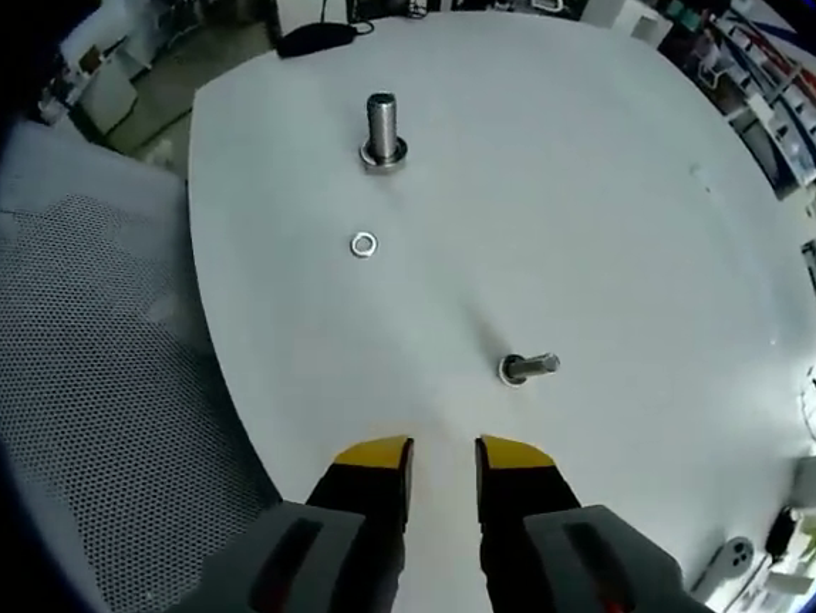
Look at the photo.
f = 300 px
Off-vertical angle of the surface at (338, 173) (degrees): 90
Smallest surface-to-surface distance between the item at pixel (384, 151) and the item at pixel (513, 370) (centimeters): 15.3
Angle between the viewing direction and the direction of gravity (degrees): 15
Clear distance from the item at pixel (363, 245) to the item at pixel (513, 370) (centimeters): 10.9
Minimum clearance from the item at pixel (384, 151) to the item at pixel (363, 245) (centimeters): 5.0
